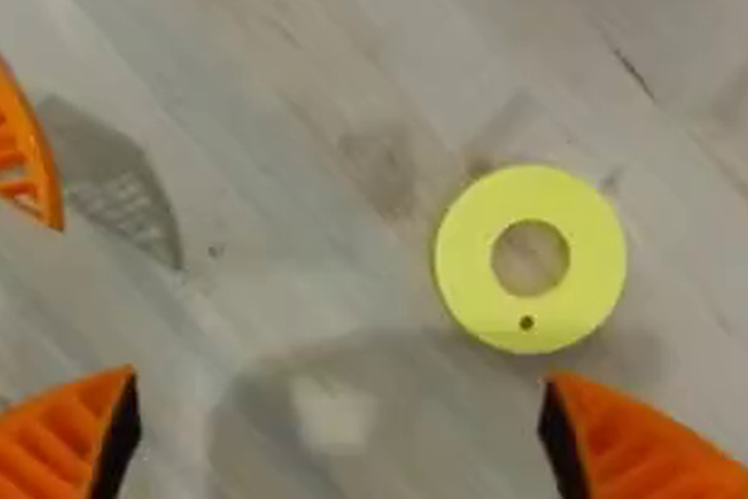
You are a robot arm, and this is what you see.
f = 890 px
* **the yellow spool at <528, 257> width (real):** 9 cm
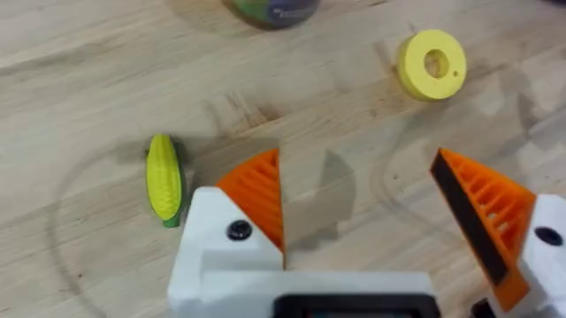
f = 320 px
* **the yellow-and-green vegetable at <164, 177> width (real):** 3 cm
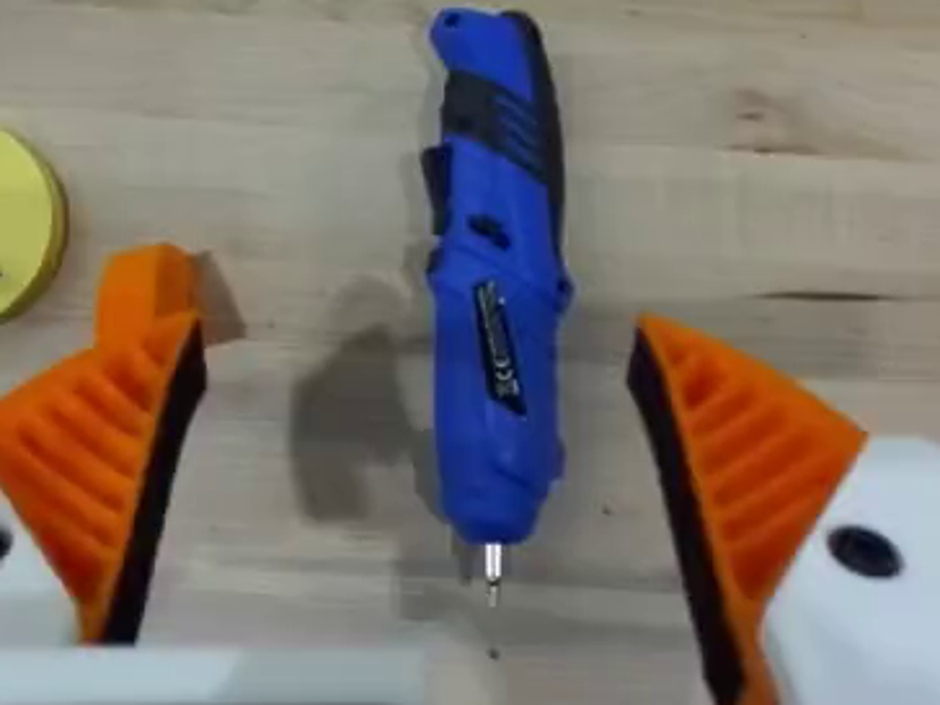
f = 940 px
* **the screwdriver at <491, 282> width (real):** 5 cm
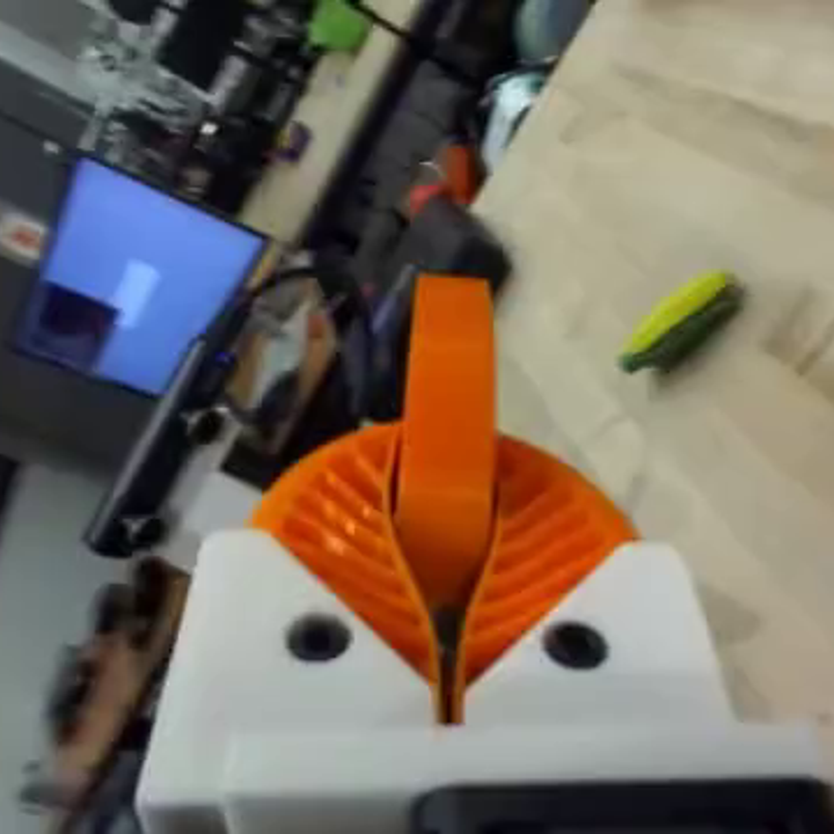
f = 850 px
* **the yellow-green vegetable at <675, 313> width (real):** 4 cm
